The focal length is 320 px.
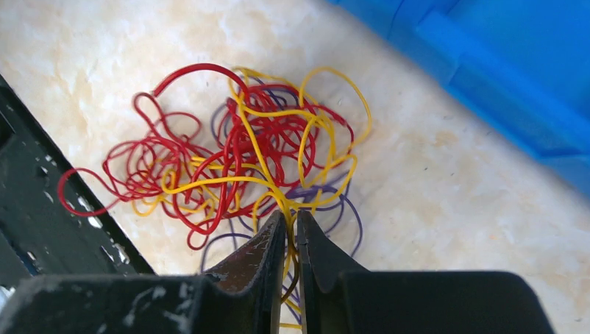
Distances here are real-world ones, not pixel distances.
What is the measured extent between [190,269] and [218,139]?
0.094 metres

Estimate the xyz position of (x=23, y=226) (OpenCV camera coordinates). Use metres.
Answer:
(-0.205, 0.045, 0.240)

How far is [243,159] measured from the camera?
0.191 m

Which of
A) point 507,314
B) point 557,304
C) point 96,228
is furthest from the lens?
point 96,228

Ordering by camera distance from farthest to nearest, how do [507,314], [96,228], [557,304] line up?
[96,228] → [557,304] → [507,314]

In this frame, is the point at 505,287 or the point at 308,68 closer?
the point at 505,287

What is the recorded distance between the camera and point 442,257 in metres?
0.199

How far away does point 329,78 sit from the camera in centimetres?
22.1

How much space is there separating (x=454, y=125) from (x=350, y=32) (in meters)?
0.095

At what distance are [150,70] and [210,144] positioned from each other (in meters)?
0.076

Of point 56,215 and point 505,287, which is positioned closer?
point 505,287

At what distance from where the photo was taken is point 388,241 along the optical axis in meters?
0.205

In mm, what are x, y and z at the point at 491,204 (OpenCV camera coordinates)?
(124, 24, 198)

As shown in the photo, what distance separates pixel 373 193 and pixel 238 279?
0.152 m

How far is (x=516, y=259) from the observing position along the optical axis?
0.192 metres

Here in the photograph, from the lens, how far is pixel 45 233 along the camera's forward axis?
0.238 m

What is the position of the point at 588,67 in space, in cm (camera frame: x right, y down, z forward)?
(18.5, -6.3, 19.6)

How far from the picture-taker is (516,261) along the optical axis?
0.631 ft

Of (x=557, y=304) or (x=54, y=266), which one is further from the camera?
(x=54, y=266)

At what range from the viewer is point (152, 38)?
0.800ft

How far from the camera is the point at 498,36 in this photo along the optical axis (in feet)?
0.672

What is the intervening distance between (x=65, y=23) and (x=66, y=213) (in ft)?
0.499

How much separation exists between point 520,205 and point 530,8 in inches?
5.06
